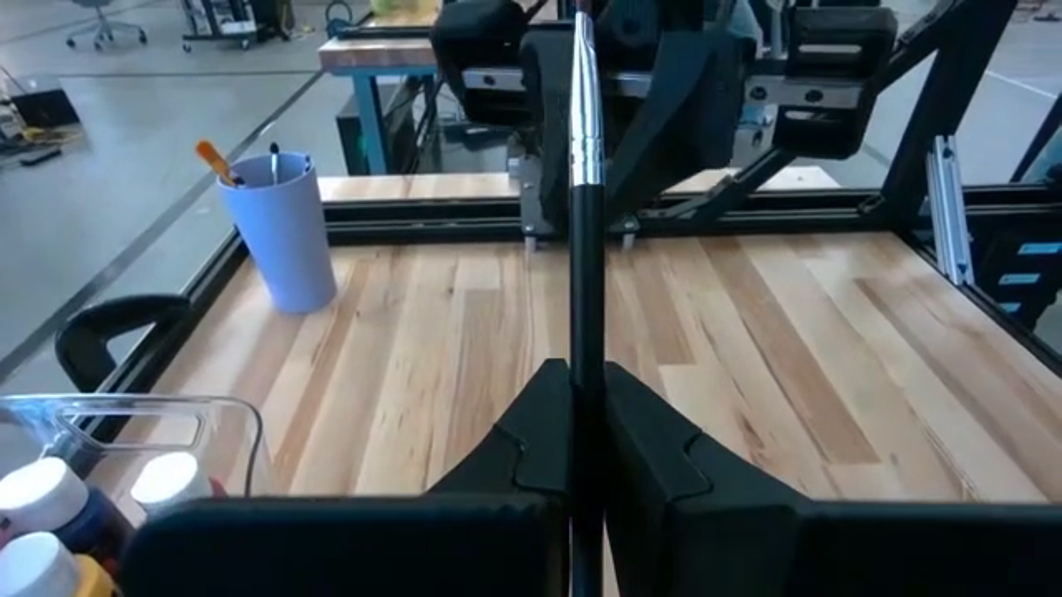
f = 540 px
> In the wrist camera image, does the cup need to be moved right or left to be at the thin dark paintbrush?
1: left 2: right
2
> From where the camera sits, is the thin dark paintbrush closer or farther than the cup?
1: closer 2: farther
1
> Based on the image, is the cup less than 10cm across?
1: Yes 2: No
1
